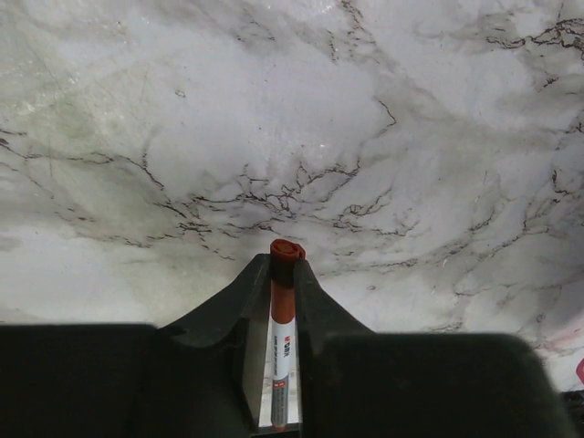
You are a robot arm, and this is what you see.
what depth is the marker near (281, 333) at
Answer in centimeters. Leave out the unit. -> 16.6
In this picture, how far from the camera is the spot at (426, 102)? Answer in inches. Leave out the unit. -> 6.4
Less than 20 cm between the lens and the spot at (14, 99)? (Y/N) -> Y.
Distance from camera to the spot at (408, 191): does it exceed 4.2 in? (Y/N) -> Y.
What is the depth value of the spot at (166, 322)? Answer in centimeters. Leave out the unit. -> 19.3
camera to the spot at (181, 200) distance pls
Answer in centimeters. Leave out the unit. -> 15.7
